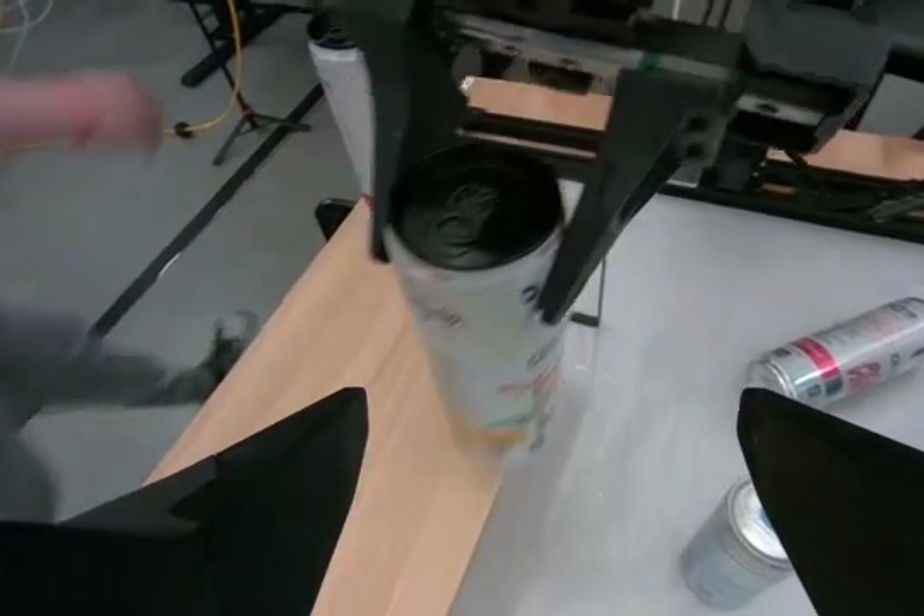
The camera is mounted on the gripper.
| lateral correction for the dark-topped can at <479, 325> | Left. |
| the wooden strip at <373, 497> from gripper fingertips | 22.8 centimeters. |
| the dark-topped can at <479, 325> distance to camera | 17.6 centimeters. |
